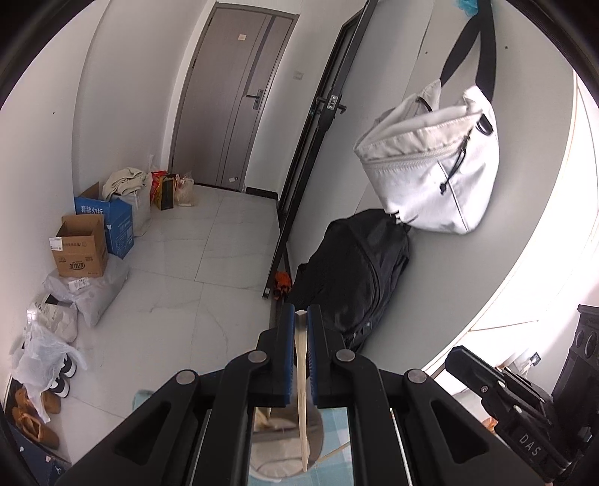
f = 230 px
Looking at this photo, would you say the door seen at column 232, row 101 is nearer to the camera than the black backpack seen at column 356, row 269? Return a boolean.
false
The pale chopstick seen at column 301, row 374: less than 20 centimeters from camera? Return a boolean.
true
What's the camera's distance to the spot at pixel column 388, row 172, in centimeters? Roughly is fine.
29 centimeters from the camera.
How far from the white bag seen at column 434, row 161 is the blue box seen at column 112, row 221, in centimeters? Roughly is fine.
Around 127 centimeters.
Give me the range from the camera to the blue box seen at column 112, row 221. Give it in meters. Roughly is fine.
Somewhere near 0.87 meters.
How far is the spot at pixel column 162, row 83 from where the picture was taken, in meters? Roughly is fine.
Estimated at 1.25 meters.
